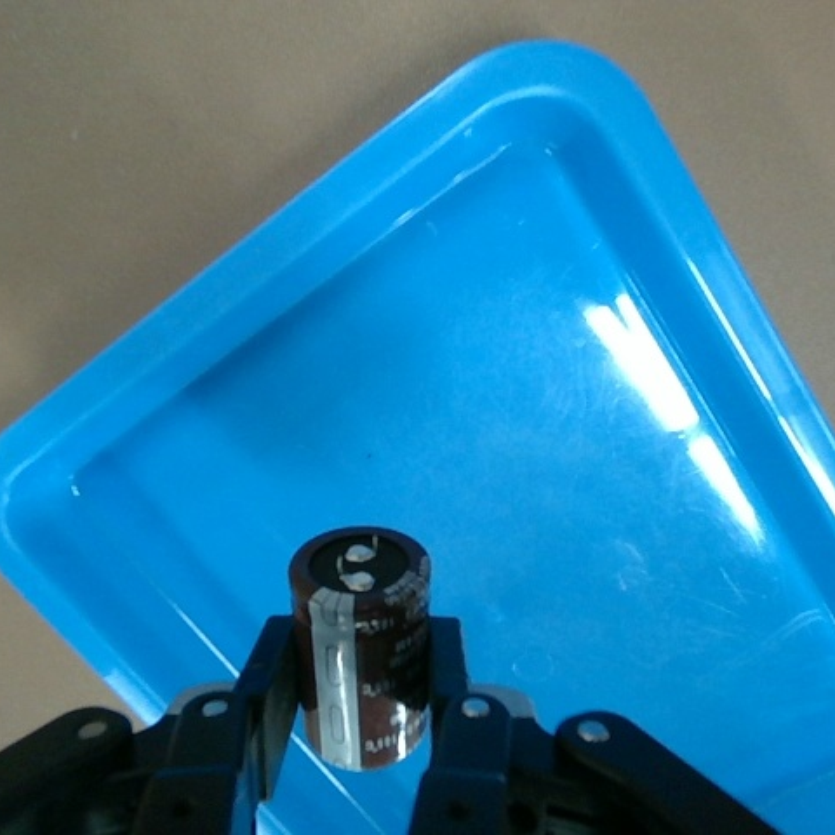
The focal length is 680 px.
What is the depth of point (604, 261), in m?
0.222
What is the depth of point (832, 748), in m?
0.277
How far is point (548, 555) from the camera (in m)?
0.257
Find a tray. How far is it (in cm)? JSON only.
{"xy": [573, 87], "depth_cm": 17.8}
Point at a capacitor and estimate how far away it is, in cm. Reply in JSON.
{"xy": [360, 646], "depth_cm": 13.0}
